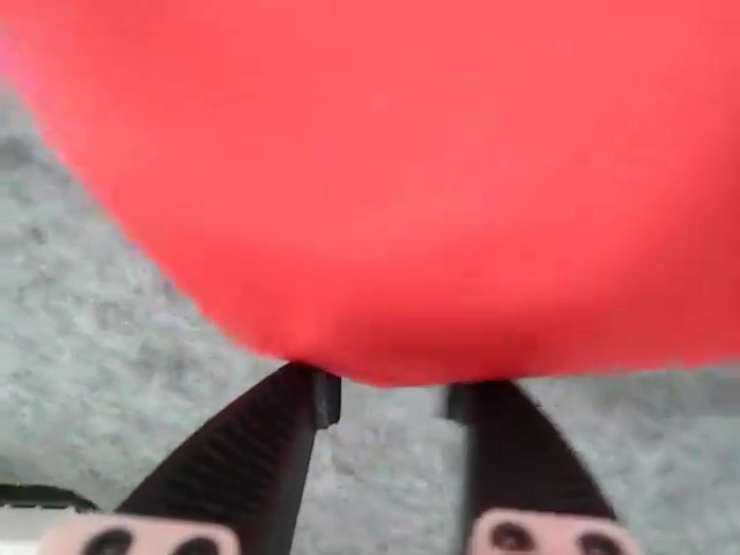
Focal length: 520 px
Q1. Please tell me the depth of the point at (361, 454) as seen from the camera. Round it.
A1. roughly 15 cm

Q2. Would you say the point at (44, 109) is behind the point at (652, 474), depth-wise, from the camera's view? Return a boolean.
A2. false

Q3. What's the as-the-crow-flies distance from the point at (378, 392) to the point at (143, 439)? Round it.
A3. roughly 8 cm

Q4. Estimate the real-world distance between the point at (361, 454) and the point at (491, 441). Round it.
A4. roughly 6 cm

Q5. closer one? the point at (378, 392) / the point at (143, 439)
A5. the point at (378, 392)

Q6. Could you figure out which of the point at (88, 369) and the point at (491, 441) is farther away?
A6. the point at (88, 369)

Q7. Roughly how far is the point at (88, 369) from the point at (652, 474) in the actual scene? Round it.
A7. roughly 16 cm

